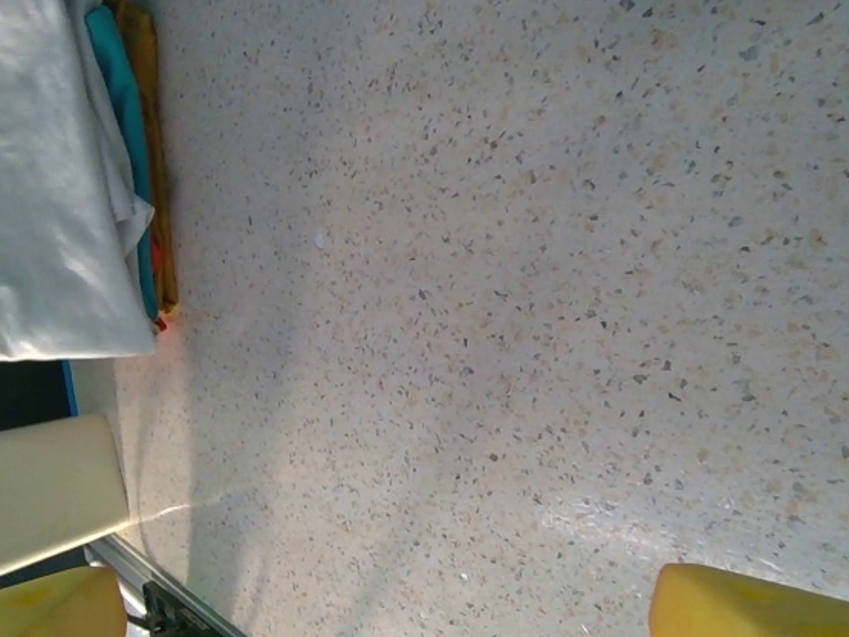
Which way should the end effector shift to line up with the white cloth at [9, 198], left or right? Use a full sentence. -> To bring the tool in line with the white cloth at [9, 198], nudge it left.
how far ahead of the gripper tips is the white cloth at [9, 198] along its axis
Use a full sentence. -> The remaining forward travel before the fingers are even with the white cloth at [9, 198] is 30.2 centimeters.
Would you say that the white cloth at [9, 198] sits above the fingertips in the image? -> Yes.
